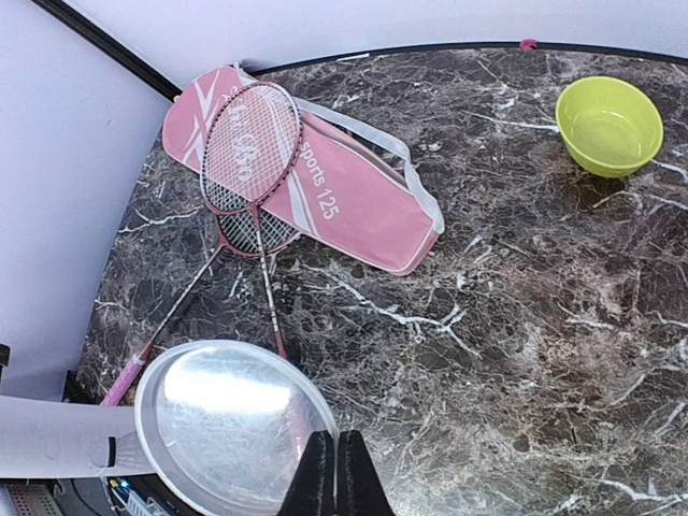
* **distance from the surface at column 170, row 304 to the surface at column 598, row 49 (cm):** 72.5
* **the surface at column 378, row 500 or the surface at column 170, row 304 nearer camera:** surface at column 378, row 500
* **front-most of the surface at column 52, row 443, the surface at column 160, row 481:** surface at column 52, row 443
